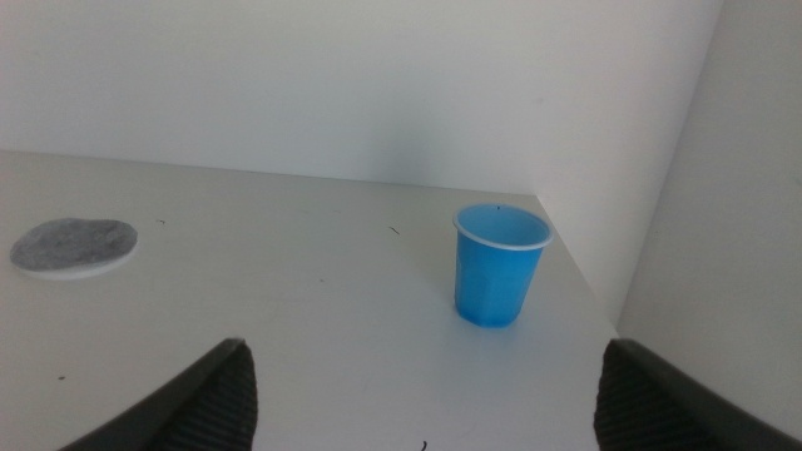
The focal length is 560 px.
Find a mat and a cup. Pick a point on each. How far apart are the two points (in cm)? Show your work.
Mat: pixel (74, 246), depth ≈ 45.8 cm
Cup: pixel (500, 266), depth ≈ 38.3 cm
Gap in the image plane ≈ 32.9 cm
Depth gap = 45.8 − 38.3 = 7.5 cm
Total distance = √(gap in the image plane² + depth gap²) = √(32.9² + 7.5²) = 33.7 cm
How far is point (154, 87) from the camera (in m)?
0.599
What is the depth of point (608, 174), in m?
0.652
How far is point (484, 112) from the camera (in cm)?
61.5
